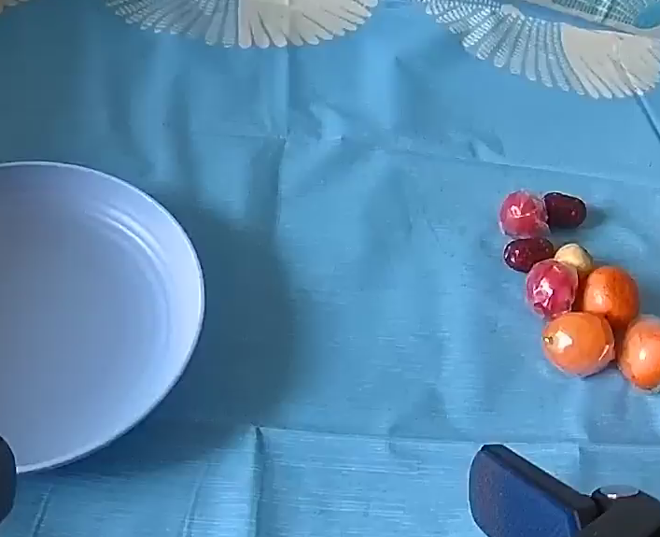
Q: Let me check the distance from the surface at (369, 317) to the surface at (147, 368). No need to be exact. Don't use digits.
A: One hundred twenty-four millimetres
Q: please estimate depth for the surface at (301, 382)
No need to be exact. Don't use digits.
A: Three hundred forty-three millimetres
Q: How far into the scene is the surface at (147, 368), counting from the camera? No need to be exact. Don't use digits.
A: Three hundred nineteen millimetres
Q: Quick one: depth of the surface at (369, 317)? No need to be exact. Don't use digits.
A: Three hundred seventy-eight millimetres
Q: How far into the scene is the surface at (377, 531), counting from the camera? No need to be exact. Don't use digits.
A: Two hundred ninety-five millimetres
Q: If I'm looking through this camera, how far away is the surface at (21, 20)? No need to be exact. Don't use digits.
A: Five hundred thirty-four millimetres
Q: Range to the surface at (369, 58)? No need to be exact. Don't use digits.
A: Five hundred forty-seven millimetres
